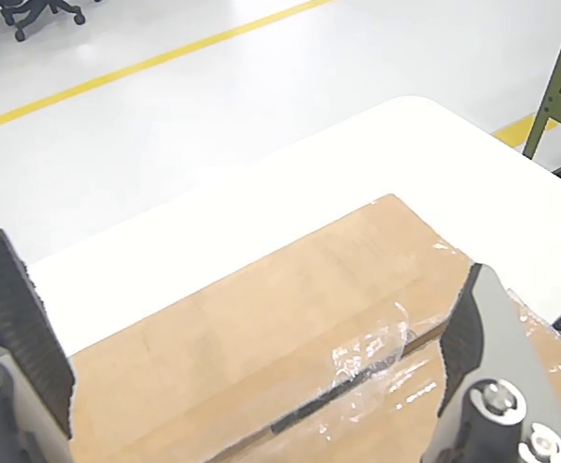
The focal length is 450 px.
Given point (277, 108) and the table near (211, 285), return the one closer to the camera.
table near (211, 285)
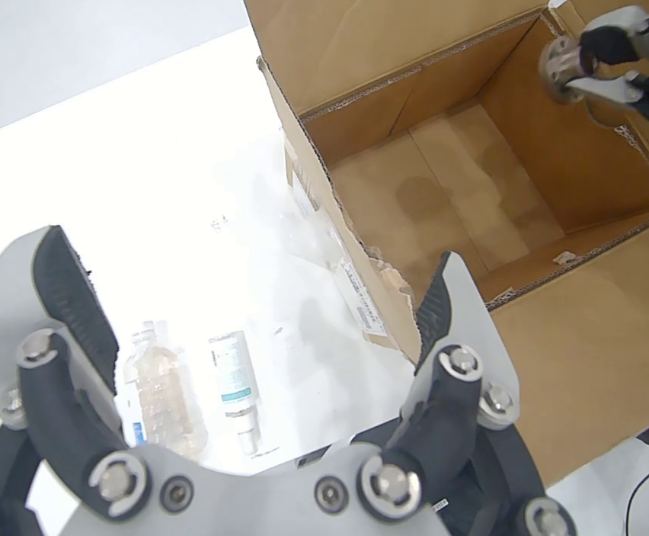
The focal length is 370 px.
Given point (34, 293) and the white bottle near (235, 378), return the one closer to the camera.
point (34, 293)
